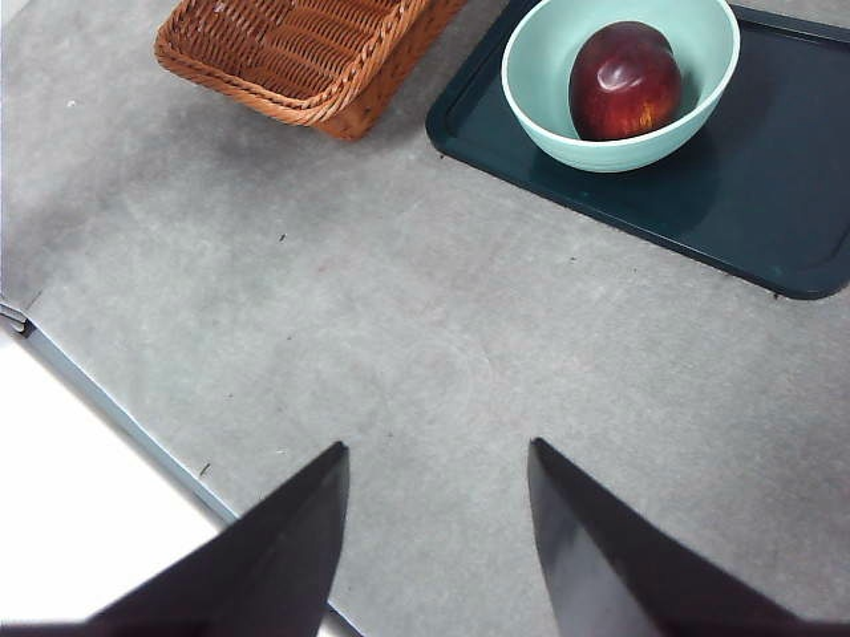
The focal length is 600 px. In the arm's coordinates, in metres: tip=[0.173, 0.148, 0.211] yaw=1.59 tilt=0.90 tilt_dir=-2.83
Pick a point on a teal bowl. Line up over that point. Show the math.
Teal bowl: pixel (700, 27)
Where the gripper would land: (570, 556)
Error right in the picture: about 0.101 m
Error up in the picture: about 0.256 m
Picture right, in the arm's axes = (cos(yaw), sin(yaw)) = (cos(1.59), sin(1.59)) = (-0.019, 1.000)
Picture up, in the arm's axes = (-sin(yaw), cos(yaw)) = (-1.000, -0.019)
Move = error right * picture right + error up * picture up = 0.101 * (-0.019, 1.000) + 0.256 * (-1.000, -0.019) = (-0.258, 0.096) m
New position = tip + move = (0.173, 0.148) + (-0.258, 0.096) = (-0.085, 0.244) m
Distance to move = sqrt((-0.258)^2 + 0.096^2) = 0.275 m
Lined up before the move (within 0.02 m)? 0.275 >= 0.02, so no
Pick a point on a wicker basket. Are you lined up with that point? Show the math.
Wicker basket: pixel (323, 65)
Where the gripper would land: (570, 556)
Error right in the picture: about -0.145 m
Error up in the picture: about 0.345 m
Picture right, in the arm's axes = (cos(yaw), sin(yaw)) = (cos(1.59), sin(1.59)) = (-0.019, 1.000)
Picture up, in the arm's axes = (-sin(yaw), cos(yaw)) = (-1.000, -0.019)
Move = error right * picture right + error up * picture up = -0.145 * (-0.019, 1.000) + 0.345 * (-1.000, -0.019) = (-0.342, -0.152) m
New position = tip + move = (0.173, 0.148) + (-0.342, -0.152) = (-0.169, -0.004) m
Distance to move = sqrt((-0.342)^2 + (-0.152)^2) = 0.374 m
Lined up (within 0.02 m)? 0.374 >= 0.02, so no
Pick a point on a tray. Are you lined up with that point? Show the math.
Tray: pixel (751, 199)
Where the gripper would land: (570, 556)
Error right in the picture: about 0.113 m
Error up in the picture: about 0.175 m
Picture right, in the arm's axes = (cos(yaw), sin(yaw)) = (cos(1.59), sin(1.59)) = (-0.019, 1.000)
Picture up, in the arm's axes = (-sin(yaw), cos(yaw)) = (-1.000, -0.019)
Move = error right * picture right + error up * picture up = 0.113 * (-0.019, 1.000) + 0.175 * (-1.000, -0.019) = (-0.177, 0.110) m
New position = tip + move = (0.173, 0.148) + (-0.177, 0.110) = (-0.004, 0.258) m
Distance to move = sqrt((-0.177)^2 + 0.110^2) = 0.208 m
Lined up (within 0.02 m)? 0.208 >= 0.02, so no
